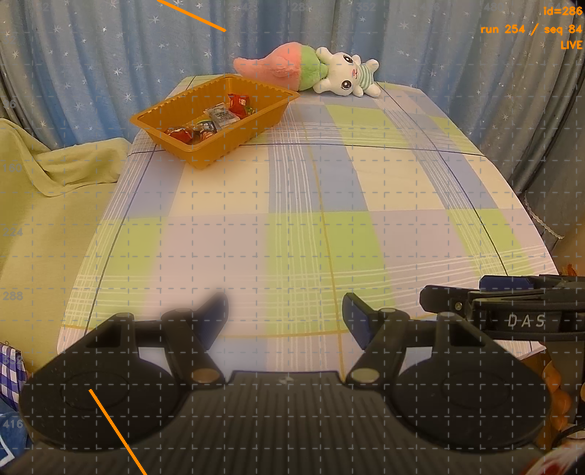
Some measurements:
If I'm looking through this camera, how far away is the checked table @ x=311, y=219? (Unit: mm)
376 mm
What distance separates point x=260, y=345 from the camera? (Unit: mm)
265 mm
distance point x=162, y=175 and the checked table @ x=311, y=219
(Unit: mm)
261 mm
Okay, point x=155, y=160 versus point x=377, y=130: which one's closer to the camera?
point x=155, y=160
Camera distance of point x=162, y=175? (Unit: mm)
424 mm
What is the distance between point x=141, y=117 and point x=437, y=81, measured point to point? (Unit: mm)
1036 mm
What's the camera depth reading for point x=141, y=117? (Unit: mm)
438 mm
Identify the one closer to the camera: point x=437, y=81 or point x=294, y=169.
point x=294, y=169
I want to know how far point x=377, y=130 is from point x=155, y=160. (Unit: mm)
458 mm
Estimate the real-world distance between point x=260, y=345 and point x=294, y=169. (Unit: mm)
287 mm
